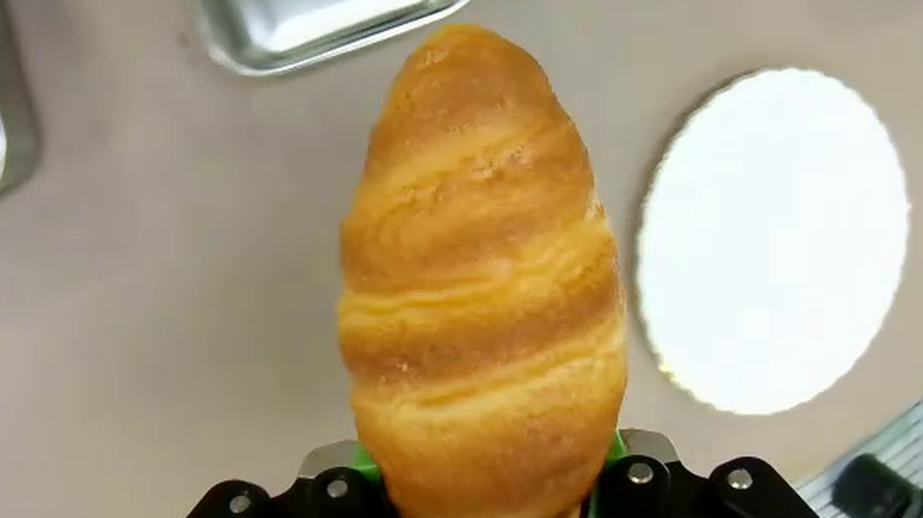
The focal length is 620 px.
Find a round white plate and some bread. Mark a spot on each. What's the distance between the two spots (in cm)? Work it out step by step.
Round white plate: pixel (773, 232), depth ≈ 34.5 cm
Bread: pixel (482, 309), depth ≈ 10.0 cm
Difference in the image plane ≈ 19.8 cm
Depth difference = 34.5 − 10.0 = 24.5 cm
Distance = √(difference in the image plane² + depth difference²) = √(19.8² + 24.5²) = 31.5 cm
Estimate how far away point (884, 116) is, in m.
0.354
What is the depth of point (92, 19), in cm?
27.8
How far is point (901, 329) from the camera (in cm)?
38.9
